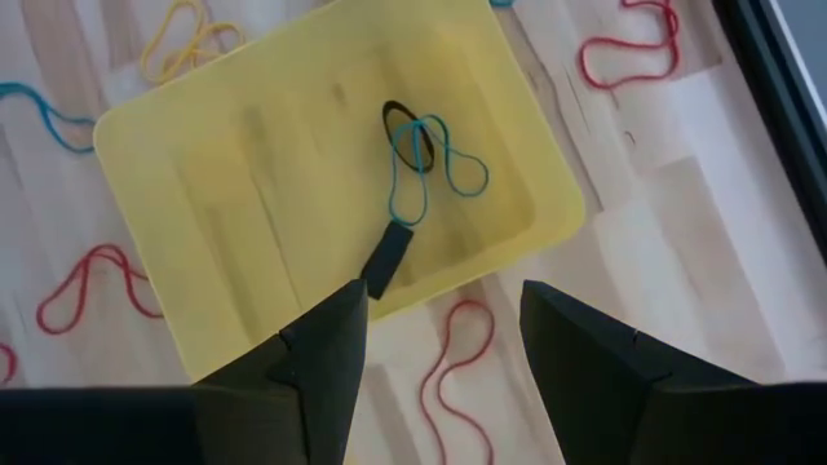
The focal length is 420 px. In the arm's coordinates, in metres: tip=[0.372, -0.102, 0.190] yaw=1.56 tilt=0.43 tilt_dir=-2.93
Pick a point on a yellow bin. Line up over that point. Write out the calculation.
Yellow bin: at (246, 153)
Going straight down, the gripper lands at: (453, 274)
Error right in the image ≈ -0.155 m
Error up in the image ≈ 0.091 m
Image right, in the arm's axes = (cos(yaw), sin(yaw)) = (cos(1.56), sin(1.56)) = (0.011, 1.000)
Image up, in the arm's axes = (-sin(yaw), cos(yaw)) = (-1.000, 0.011)
Move = error right * image right + error up * image up = -0.155 * (0.011, 1.000) + 0.091 * (-1.000, 0.011) = (-0.093, -0.154) m
Goal = tip + move = (0.372, -0.102) + (-0.093, -0.154) = (0.279, -0.256) m
Distance to move = sqrt((-0.093)^2 + (-0.154)^2) = 0.180 m
Already lined up (within 0.02 m)? 0.180 >= 0.02, so no
